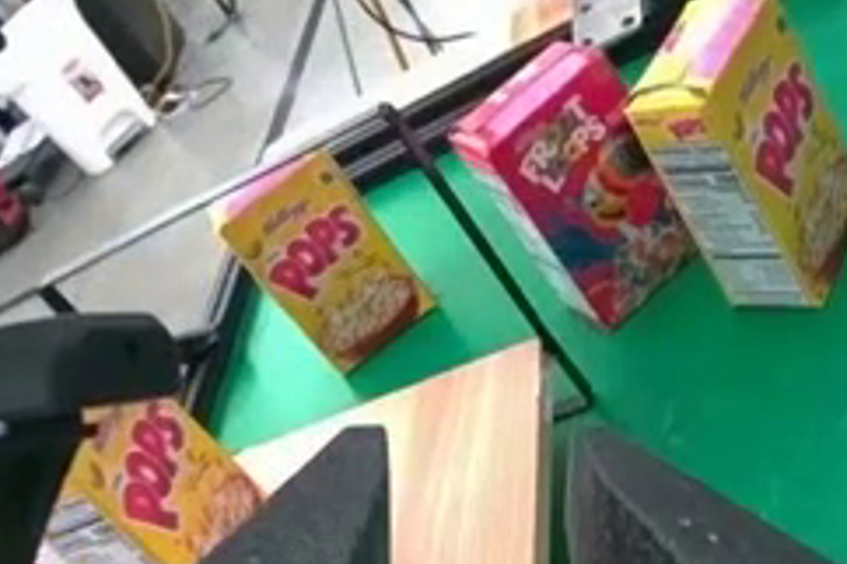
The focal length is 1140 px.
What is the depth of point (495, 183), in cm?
53.5
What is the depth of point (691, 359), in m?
0.516
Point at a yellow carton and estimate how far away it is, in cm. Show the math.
Location: (729, 110)
Edges: (682, 13), (818, 301)
Size in pixels = sqrt((818 - 682)**2 + (301 - 13)**2) = 318 px
True size ~ 13.7 cm
Distance = focal length * true size / size in pixels = 1140 * 13.7 / 318 = 49.1 cm
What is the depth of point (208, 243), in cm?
335.4
